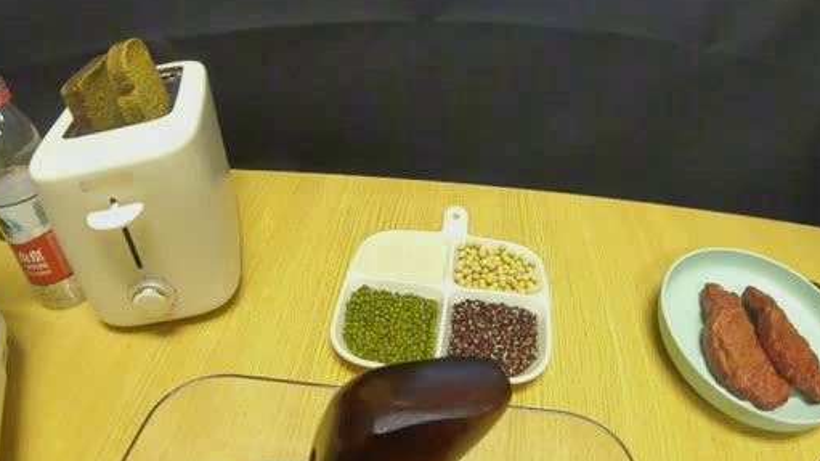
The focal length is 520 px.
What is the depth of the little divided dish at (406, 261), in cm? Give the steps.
Physical size ≈ 15.7 cm
Opposite edges: (344, 279), (549, 301)
Size in pixels = √((549 - 344)² + (301 - 279)²) = 206 px
Distance from the camera = focal length · physical size / size in pixels = 520 · 15.7 / 206 = 39.6 cm
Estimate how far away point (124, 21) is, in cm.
49.0
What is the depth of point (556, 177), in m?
0.57
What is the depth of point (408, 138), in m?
0.57
